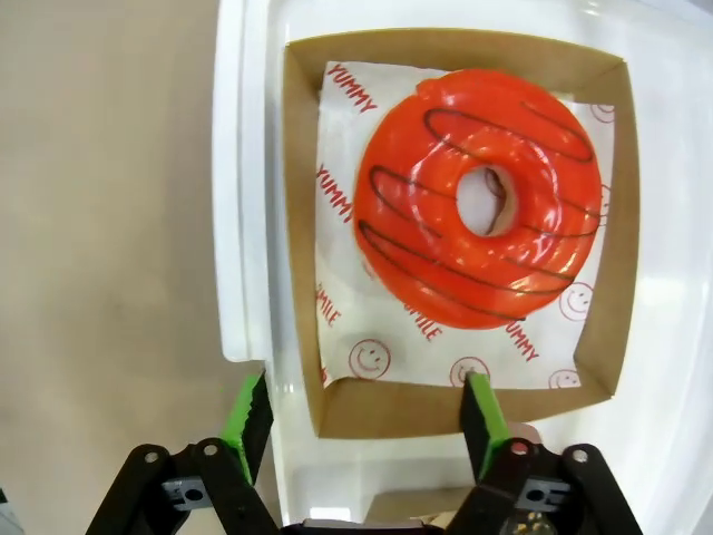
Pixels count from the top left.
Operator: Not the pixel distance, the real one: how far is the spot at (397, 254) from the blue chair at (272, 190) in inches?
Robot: No blue chair in view, so I can't say.
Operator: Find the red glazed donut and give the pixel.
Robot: (479, 195)
